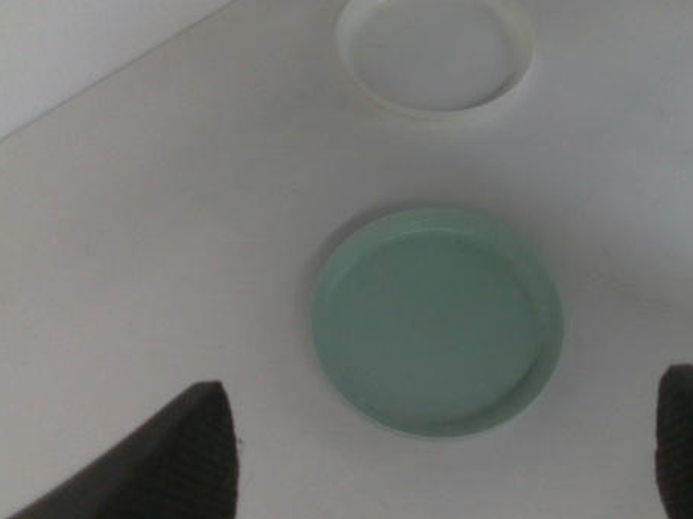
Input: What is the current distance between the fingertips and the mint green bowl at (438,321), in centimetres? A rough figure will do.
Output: 42
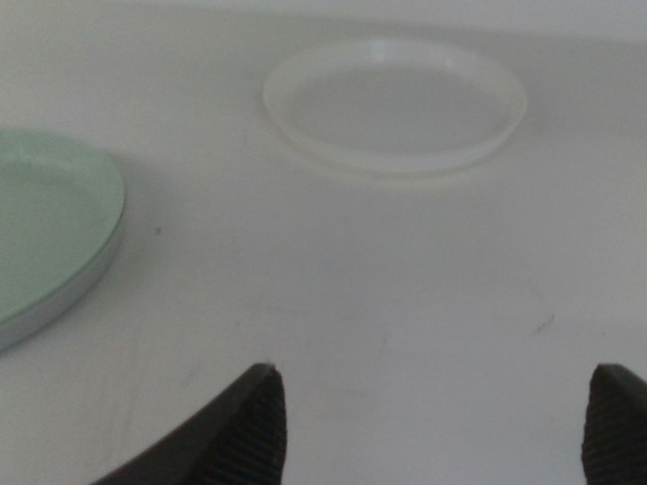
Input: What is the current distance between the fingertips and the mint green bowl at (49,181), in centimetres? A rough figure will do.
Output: 34
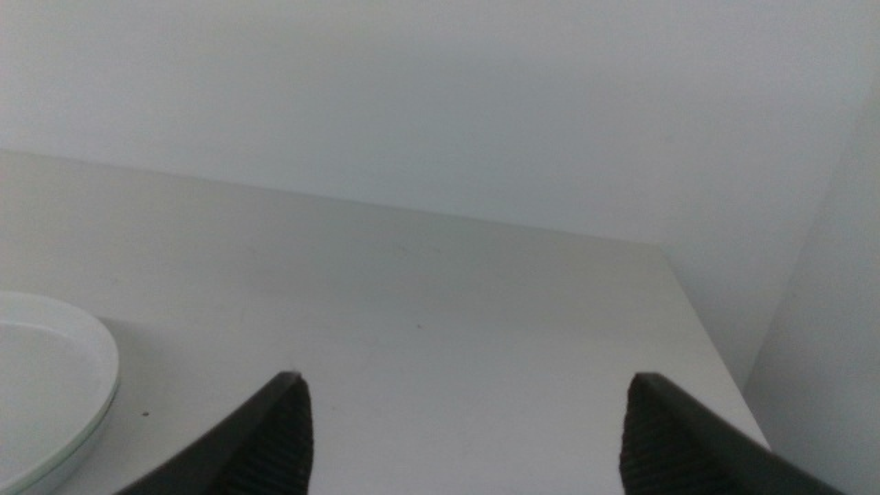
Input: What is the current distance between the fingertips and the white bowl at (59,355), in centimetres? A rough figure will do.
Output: 35
